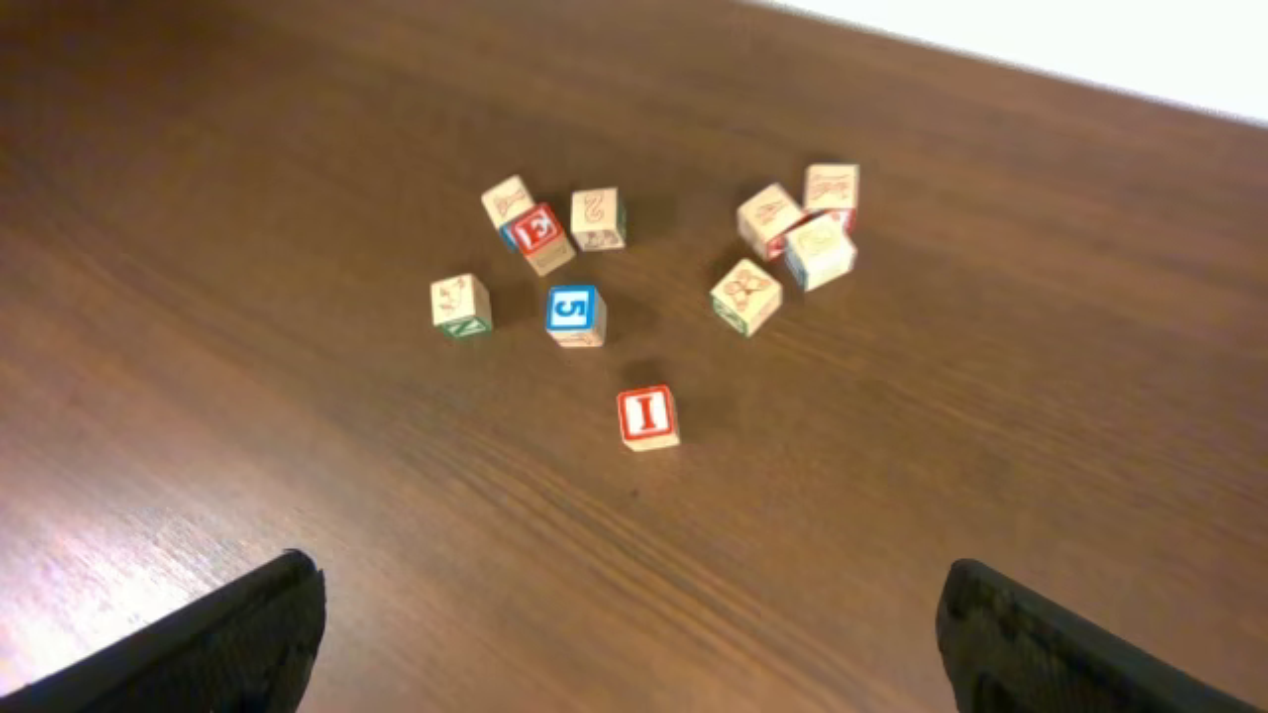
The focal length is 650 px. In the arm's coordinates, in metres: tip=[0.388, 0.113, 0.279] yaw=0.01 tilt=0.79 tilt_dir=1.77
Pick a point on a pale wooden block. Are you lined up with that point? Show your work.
Pale wooden block: at (745, 296)
Going straight down, the gripper lands at: (725, 589)
Gap right in the picture ≈ 0.021 m
Gap up in the picture ≈ 0.163 m
Picture right, in the arm's axes = (cos(yaw), sin(yaw)) = (cos(0.01), sin(0.01)) = (1.000, 0.010)
Picture up, in the arm's axes = (-sin(yaw), cos(yaw)) = (-0.010, 1.000)
Move = gap right × picture right + gap up × picture up = 0.021 × (1.000, 0.010) + 0.163 × (-0.010, 1.000) = (0.019, 0.163) m
Goal = tip + move = (0.388, 0.113) + (0.019, 0.163) = (0.407, 0.276) m
Distance to move = √(0.019² + 0.163²) = 0.164 m
Lined up (within 0.02 m)? 0.164 ≥ 0.02, so no
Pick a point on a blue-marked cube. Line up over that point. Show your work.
Blue-marked cube: at (575, 304)
Going straight down, the gripper lands at: (725, 589)
Gap right in the picture ≈ -0.084 m
Gap up in the picture ≈ 0.166 m
Picture right, in the arm's axes = (cos(yaw), sin(yaw)) = (cos(0.01), sin(0.01)) = (1.000, 0.010)
Picture up, in the arm's axes = (-sin(yaw), cos(yaw)) = (-0.010, 1.000)
Move = gap right × picture right + gap up × picture up = -0.084 × (1.000, 0.010) + 0.166 × (-0.010, 1.000) = (-0.086, 0.165) m
Goal = tip + move = (0.388, 0.113) + (-0.086, 0.165) = (0.302, 0.278) m
Distance to move = √((-0.086)² + 0.165²) = 0.186 m
Lined up to begin with (within 0.02 m)? 0.186 ≥ 0.02, so no
